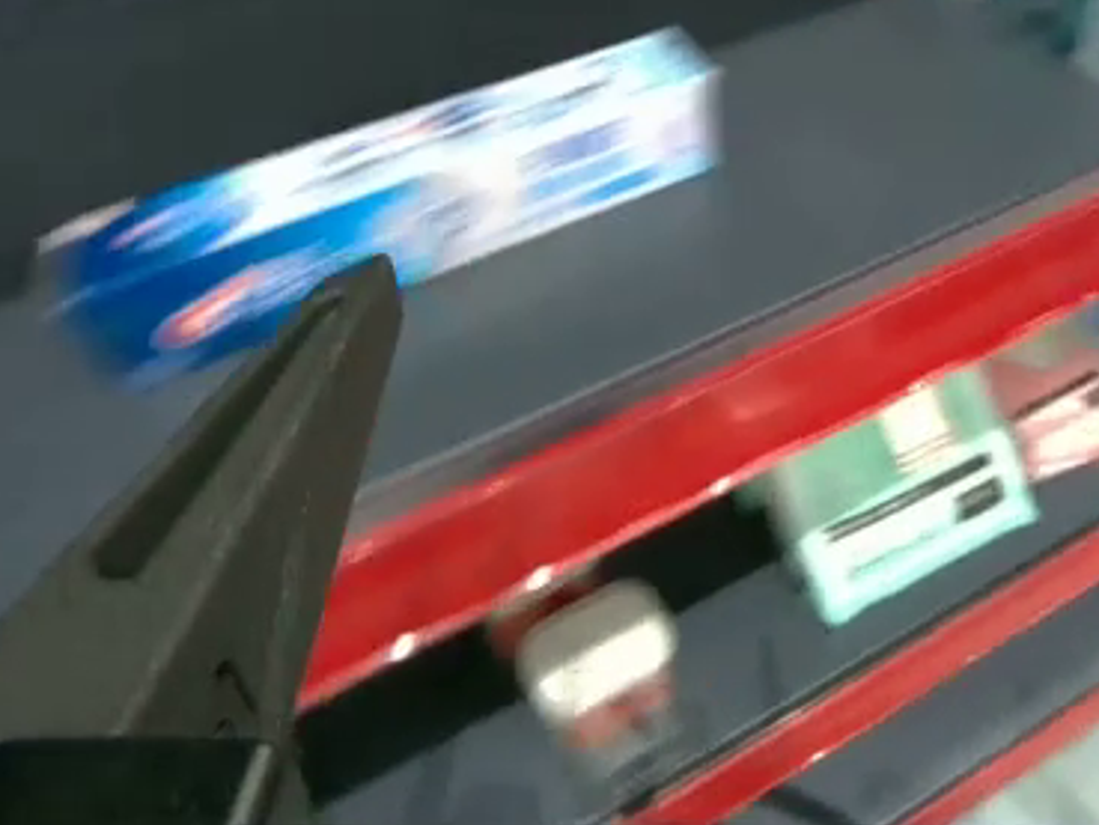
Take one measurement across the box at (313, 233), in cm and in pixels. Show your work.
Physical size ≈ 21.3 cm
Edges: (67, 315), (712, 103)
Apparent size = √((712 − 67)² + (315 − 103)²) = 679 px
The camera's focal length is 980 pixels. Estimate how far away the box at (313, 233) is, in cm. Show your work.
Distance = focal length × physical size ÷ apparent size = 980 × 21.3 ÷ 679 = 30.7 cm
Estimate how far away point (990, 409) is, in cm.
71.4
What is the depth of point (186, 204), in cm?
31.6
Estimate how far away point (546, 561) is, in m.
0.31
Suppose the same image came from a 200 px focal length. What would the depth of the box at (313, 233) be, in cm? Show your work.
Distance = focal length × physical size ÷ apparent size = 200 × 21.3 ÷ 679 = 6.3 cm
